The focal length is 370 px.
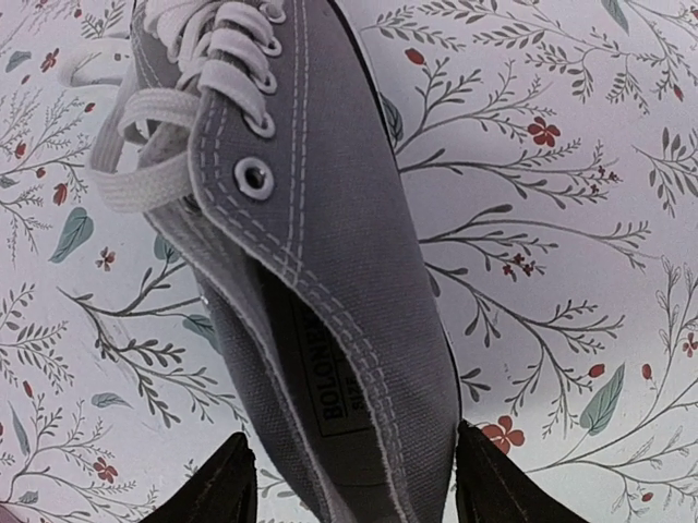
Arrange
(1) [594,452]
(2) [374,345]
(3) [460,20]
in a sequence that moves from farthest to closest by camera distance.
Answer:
(3) [460,20] > (1) [594,452] > (2) [374,345]

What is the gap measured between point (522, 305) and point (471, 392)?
0.038 m

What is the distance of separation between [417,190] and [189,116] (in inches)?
3.50

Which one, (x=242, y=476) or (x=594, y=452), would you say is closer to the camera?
(x=242, y=476)

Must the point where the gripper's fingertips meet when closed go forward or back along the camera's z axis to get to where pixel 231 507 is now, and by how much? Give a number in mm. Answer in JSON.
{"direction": "back", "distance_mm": 31}

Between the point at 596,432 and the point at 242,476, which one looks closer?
the point at 242,476

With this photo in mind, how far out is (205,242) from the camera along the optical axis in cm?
7.3

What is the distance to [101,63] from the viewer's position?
0.496ft

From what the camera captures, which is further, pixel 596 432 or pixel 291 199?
pixel 596 432

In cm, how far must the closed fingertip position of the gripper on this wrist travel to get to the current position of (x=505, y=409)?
6.8

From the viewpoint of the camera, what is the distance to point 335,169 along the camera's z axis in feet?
0.272

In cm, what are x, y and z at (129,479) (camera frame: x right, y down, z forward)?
(-10.3, 10.3, 13.1)

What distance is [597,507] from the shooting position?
0.394 ft

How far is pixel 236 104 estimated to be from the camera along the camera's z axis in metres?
0.072

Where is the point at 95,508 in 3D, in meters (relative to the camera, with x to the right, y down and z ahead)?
(-0.131, 0.128, 0.130)

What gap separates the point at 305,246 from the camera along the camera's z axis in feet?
0.230

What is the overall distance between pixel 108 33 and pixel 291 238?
197 mm

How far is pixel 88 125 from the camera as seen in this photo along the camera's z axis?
0.148m

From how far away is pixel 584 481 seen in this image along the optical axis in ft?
0.401

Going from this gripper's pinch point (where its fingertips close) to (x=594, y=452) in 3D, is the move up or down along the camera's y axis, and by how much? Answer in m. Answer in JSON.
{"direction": "down", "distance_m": 0.032}

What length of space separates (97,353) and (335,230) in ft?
0.443

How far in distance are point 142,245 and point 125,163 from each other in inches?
1.60

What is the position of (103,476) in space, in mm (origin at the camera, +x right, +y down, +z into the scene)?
(-120, 106, 131)

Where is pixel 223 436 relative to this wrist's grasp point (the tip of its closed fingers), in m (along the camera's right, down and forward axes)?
(-0.052, 0.019, 0.038)

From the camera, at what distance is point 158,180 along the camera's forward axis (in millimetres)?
67

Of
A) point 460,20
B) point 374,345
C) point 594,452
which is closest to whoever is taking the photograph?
point 374,345
